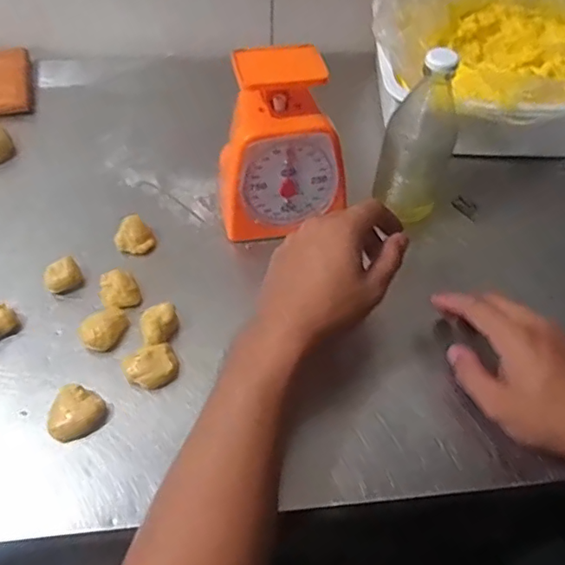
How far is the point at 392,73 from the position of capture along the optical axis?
1.897ft

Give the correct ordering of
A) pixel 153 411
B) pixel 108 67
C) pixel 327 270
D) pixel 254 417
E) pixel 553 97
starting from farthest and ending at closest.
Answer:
pixel 108 67 → pixel 553 97 → pixel 153 411 → pixel 327 270 → pixel 254 417

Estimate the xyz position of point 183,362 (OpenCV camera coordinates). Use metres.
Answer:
(-0.085, 0.068, 0.458)

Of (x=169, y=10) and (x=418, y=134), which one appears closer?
(x=418, y=134)

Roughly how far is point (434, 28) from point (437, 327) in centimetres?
35.2

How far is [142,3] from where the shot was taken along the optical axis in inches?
28.34

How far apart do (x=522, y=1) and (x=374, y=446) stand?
586mm

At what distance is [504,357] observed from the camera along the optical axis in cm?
39.4

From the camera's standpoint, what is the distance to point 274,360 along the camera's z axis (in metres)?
0.364

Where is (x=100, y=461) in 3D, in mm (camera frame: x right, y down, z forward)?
(-136, 134, 403)

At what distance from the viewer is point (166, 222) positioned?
0.563 metres

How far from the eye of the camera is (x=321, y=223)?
1.339 ft

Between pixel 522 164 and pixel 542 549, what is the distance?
17.86 inches

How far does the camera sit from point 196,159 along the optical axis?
60.7 cm

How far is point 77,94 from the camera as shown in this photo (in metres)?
0.683

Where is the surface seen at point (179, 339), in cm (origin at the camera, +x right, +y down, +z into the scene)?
(-9.0, 4.9, 46.9)

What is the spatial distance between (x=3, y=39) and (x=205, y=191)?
14.66 inches

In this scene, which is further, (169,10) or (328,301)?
(169,10)

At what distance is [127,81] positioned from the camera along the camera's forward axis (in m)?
0.690

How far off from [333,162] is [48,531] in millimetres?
379

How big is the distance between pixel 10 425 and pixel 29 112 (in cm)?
40.4

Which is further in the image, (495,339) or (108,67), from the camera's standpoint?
(108,67)

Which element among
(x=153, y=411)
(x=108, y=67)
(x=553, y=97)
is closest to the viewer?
(x=153, y=411)
